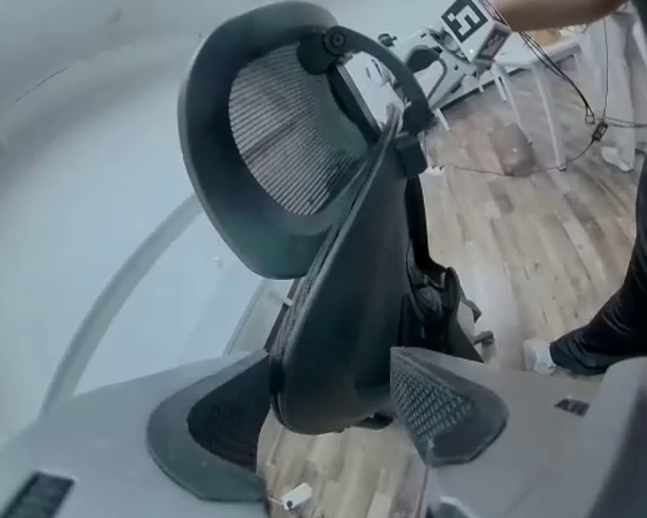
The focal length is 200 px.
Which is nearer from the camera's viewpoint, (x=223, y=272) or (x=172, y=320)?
(x=172, y=320)

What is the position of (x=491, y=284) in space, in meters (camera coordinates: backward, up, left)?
(-0.850, -0.137, -0.850)

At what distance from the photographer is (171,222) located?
4.846 feet

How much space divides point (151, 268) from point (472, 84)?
4.622 metres

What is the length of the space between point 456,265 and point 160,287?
2.064 meters

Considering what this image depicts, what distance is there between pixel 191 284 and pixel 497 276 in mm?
2079

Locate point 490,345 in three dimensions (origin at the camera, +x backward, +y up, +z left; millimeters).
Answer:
(-713, -391, -737)

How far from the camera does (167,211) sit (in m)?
1.408

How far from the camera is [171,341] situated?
4.257 feet

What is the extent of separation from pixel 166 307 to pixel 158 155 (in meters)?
1.309

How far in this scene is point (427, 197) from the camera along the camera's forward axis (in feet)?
5.364

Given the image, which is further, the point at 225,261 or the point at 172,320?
the point at 225,261

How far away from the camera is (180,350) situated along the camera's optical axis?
4.349 ft

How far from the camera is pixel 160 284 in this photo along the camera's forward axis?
1.342 m

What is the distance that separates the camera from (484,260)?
0.944 m

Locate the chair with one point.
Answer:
(314, 179)

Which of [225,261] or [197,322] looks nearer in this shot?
[197,322]

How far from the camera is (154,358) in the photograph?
3.841 feet
